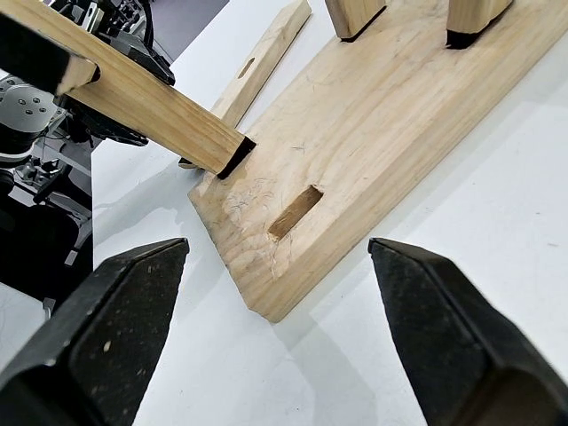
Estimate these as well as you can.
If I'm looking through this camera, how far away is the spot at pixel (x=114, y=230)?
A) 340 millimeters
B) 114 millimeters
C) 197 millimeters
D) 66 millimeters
A
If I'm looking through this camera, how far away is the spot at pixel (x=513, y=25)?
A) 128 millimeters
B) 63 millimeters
A
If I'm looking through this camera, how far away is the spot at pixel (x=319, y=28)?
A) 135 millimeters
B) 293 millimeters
B
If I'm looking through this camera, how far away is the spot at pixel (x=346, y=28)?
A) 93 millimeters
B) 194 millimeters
B
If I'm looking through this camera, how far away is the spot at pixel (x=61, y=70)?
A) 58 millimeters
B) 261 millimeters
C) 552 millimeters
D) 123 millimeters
D
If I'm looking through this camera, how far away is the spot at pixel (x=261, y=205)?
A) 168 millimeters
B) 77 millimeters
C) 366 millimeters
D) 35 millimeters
A
